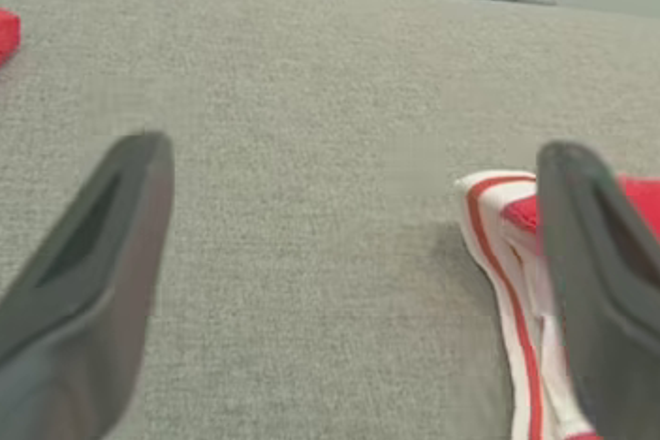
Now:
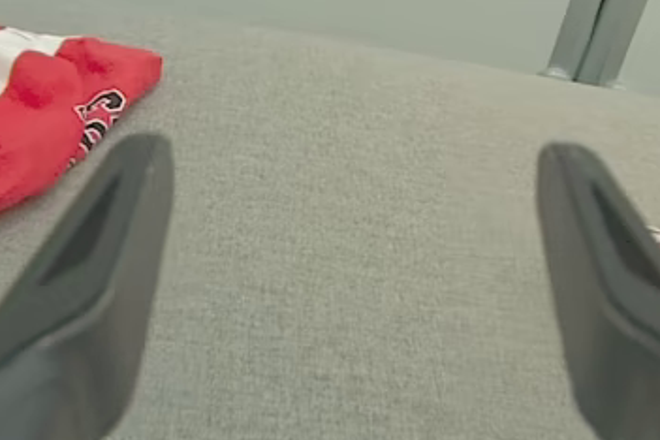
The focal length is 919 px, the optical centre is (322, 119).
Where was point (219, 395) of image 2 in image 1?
out of view
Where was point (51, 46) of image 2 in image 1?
out of view
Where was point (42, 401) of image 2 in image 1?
on the gripper
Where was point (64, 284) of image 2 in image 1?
on the gripper
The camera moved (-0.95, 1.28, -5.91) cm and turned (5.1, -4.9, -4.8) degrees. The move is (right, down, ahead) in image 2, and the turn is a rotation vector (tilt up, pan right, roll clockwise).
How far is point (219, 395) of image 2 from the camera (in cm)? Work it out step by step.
Same point in image 1: out of view, so can't triangulate
Depth by eye ≈ 27.5 cm
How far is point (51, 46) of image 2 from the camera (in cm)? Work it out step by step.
Same point in image 1: out of view, so can't triangulate
Depth by eye ≈ 42.6 cm
